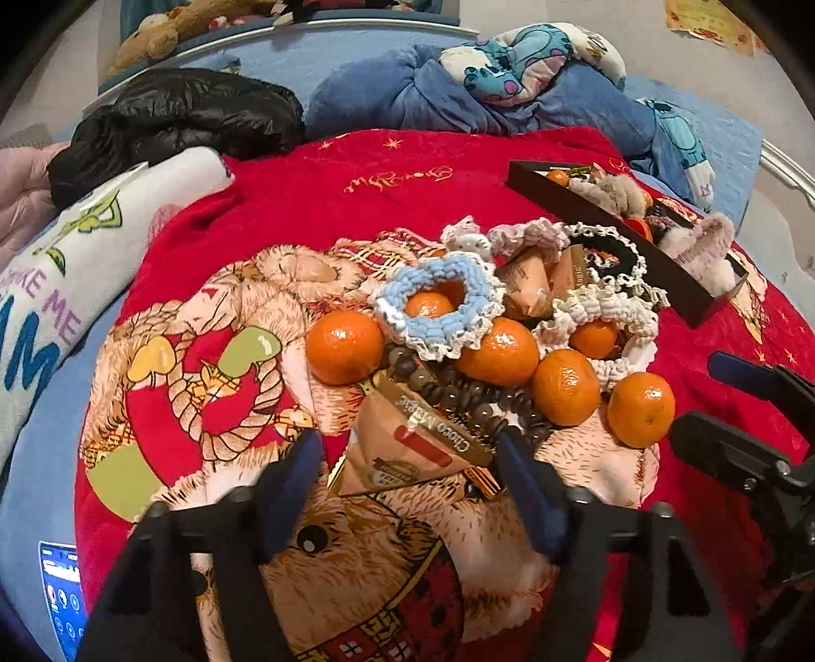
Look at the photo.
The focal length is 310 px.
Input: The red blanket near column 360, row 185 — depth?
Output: Roughly 35.2 centimeters
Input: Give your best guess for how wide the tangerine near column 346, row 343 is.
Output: Roughly 3.8 centimeters
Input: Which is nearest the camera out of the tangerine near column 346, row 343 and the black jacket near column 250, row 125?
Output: The tangerine
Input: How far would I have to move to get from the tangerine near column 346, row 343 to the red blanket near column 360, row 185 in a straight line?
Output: Roughly 29.6 centimeters
